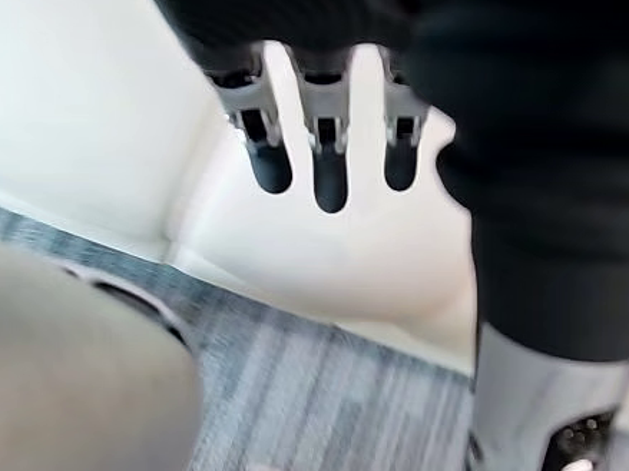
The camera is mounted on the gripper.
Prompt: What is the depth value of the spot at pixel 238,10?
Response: Close to 7.3 centimeters.

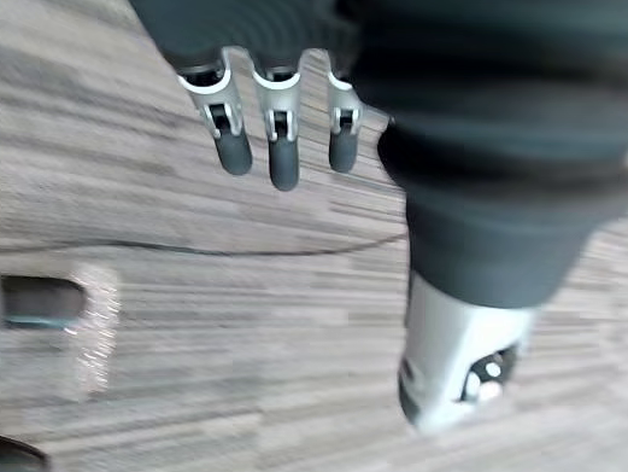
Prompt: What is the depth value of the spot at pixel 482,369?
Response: Close to 7.7 centimeters.

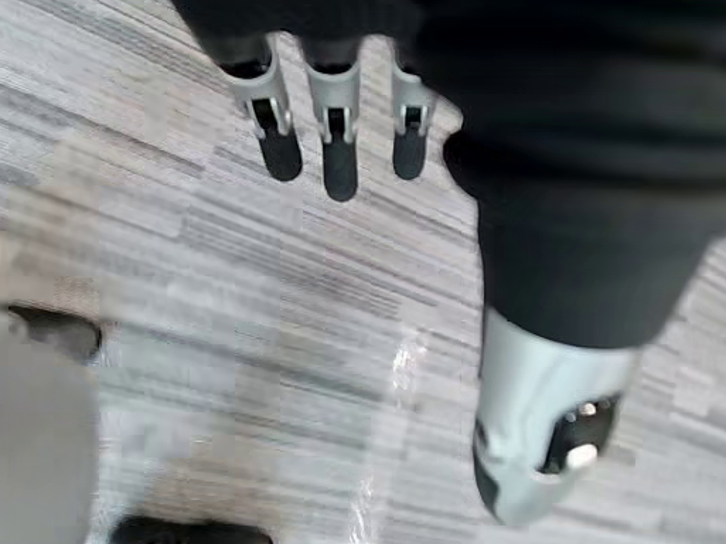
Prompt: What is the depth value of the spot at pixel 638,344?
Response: Close to 6.1 centimeters.

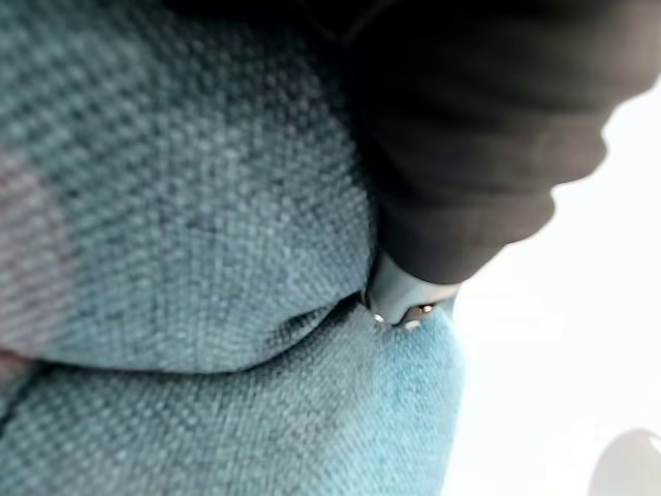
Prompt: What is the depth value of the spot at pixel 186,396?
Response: Close to 6.1 centimeters.

